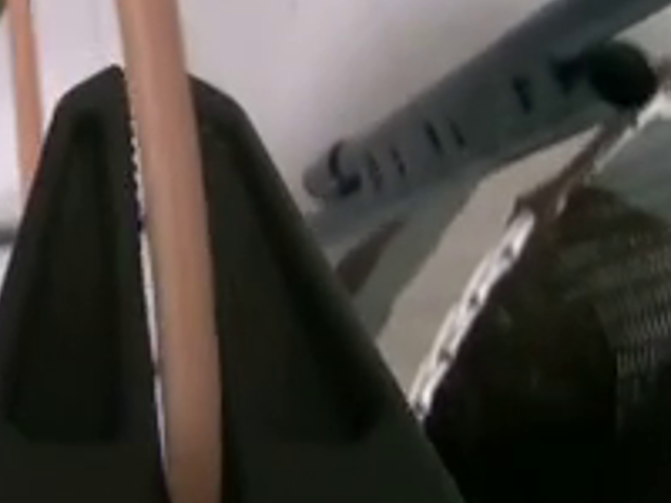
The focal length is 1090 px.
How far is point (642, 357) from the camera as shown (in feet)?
3.876

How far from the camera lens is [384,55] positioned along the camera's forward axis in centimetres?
123.1

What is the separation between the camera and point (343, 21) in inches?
47.90

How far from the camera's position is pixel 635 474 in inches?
43.61

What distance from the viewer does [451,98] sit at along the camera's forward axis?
18.89 inches

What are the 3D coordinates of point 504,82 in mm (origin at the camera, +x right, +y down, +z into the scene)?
(62, -65, 436)

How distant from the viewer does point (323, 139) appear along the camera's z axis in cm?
118.5

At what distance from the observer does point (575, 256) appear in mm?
1176

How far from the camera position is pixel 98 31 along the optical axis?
3.645 ft

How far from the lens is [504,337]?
117.5cm
